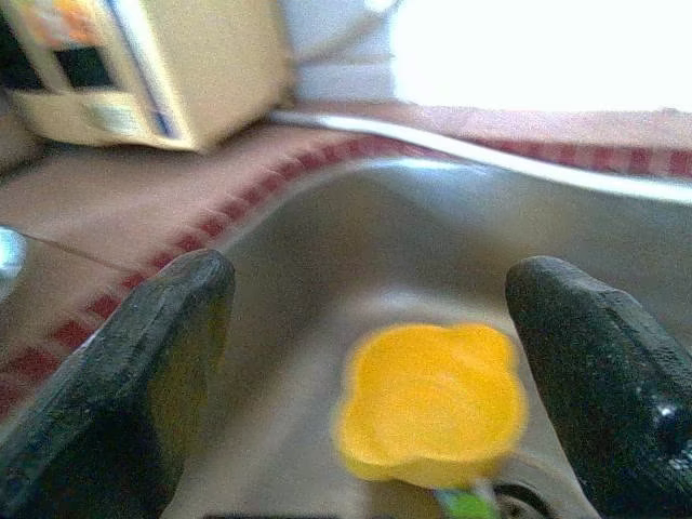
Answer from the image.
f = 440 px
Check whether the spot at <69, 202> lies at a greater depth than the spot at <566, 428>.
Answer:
yes
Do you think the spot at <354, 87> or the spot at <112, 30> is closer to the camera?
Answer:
The nearer one is the spot at <112, 30>.
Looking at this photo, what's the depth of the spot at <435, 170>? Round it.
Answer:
It's about 30 centimetres away.
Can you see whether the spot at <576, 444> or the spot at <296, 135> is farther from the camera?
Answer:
It would be the spot at <296, 135>.
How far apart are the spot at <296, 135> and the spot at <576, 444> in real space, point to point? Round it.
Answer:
Approximately 32 centimetres.
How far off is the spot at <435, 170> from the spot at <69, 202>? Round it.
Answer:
Somewhere around 27 centimetres.
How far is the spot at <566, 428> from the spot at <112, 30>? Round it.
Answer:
They're about 32 centimetres apart.
